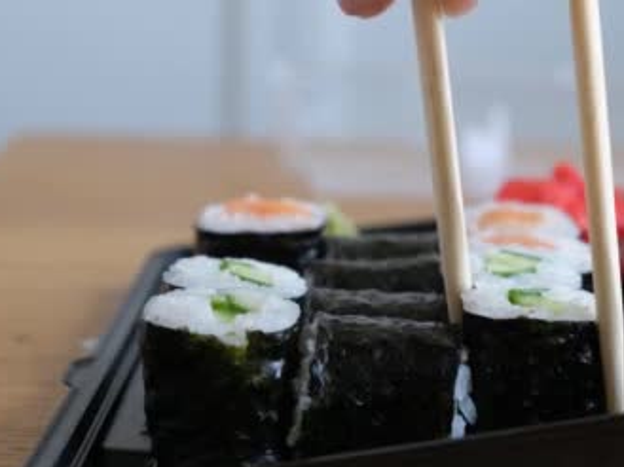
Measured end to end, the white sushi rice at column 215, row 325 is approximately 0.03 m.
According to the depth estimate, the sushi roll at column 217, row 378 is 0.38 m from the camera.
